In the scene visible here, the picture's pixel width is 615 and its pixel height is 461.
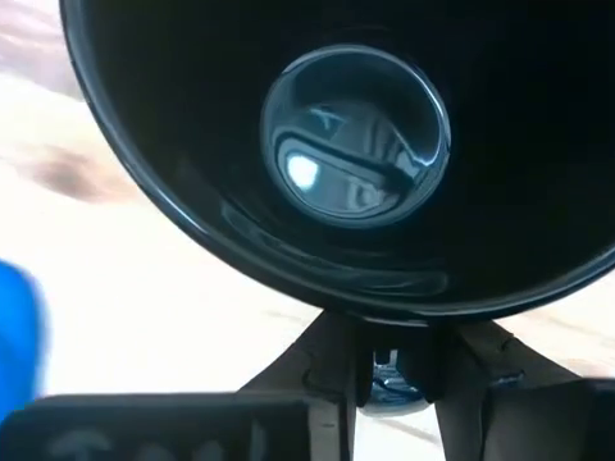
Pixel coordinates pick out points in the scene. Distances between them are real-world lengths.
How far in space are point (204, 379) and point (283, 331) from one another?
4.2 centimetres

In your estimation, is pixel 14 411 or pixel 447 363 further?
pixel 447 363

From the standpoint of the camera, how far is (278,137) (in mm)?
152

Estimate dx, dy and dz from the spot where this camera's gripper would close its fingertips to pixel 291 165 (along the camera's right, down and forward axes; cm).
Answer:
(-2.6, -4.3, 4.3)

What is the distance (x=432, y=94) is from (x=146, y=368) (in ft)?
0.559

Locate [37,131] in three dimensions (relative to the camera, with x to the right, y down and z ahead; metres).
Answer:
(-0.125, -0.046, 0.203)

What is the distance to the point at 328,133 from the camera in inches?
6.14

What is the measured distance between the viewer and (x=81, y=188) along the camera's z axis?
0.656ft

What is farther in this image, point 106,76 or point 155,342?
point 155,342

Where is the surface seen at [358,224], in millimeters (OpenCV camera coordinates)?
(19, -2, 150)

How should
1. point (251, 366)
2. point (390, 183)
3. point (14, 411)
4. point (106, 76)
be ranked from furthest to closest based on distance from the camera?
point (251, 366), point (390, 183), point (106, 76), point (14, 411)

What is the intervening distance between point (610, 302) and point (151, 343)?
20.4 cm

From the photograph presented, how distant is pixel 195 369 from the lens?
0.191 meters

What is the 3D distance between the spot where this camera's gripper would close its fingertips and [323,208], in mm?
53

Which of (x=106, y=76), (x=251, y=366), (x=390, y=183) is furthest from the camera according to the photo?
(x=251, y=366)

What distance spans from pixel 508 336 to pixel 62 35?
0.747ft

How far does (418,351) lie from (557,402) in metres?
0.044

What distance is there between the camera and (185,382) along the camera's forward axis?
191 millimetres

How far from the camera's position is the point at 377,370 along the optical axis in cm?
8.8

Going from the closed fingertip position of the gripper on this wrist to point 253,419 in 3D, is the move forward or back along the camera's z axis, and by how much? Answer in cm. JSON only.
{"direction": "back", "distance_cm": 7.2}

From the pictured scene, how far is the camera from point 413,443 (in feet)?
0.583

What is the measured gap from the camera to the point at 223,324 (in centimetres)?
19.0

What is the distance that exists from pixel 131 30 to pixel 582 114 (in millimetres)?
115

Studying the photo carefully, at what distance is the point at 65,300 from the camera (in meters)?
0.199

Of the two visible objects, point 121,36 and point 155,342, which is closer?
point 121,36

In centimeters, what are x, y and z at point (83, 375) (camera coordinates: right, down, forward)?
(-10.1, 6.6, 19.7)

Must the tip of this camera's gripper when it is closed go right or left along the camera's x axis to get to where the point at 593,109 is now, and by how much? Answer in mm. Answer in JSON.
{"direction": "right", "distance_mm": 56}
